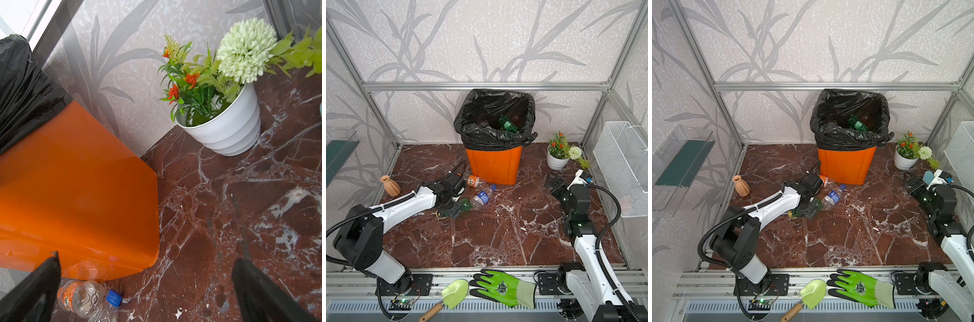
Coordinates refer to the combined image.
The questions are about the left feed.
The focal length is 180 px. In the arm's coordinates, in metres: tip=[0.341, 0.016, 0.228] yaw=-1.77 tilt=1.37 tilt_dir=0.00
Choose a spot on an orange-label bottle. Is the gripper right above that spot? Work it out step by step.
Orange-label bottle: pixel (79, 297)
Going straight down, the gripper lands at: (277, 318)
Offset right in the image ≈ -0.338 m
Offset up in the image ≈ 0.062 m
Image right, in the arm's axes = (cos(yaw), sin(yaw)) = (cos(-1.77), sin(-1.77)) = (-0.198, -0.980)
Image up, in the arm's axes = (-sin(yaw), cos(yaw)) = (0.980, -0.198)
Move = offset right × image right + offset up × image up = -0.338 × (-0.198, -0.980) + 0.062 × (0.980, -0.198) = (0.128, 0.319) m
Goal = tip + move = (0.341, 0.016) + (0.128, 0.319) = (0.469, 0.335) m
Distance to move = √(0.128² + 0.319²) = 0.344 m
Lined up (within 0.02 m)? 0.344 ≥ 0.02, so no
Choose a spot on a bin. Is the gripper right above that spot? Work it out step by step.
Bin: pixel (60, 195)
Going straight down, the gripper lands at: (277, 318)
Offset right in the image ≈ -0.147 m
Offset up in the image ≈ 0.117 m
Image right, in the arm's axes = (cos(yaw), sin(yaw)) = (cos(-1.77), sin(-1.77)) = (-0.198, -0.980)
Image up, in the arm's axes = (-sin(yaw), cos(yaw)) = (0.980, -0.198)
Move = offset right × image right + offset up × image up = -0.147 × (-0.198, -0.980) + 0.117 × (0.980, -0.198) = (0.144, 0.121) m
Goal = tip + move = (0.341, 0.016) + (0.144, 0.121) = (0.485, 0.137) m
Distance to move = √(0.144² + 0.121²) = 0.188 m
Lined up (within 0.02 m)? 0.188 ≥ 0.02, so no
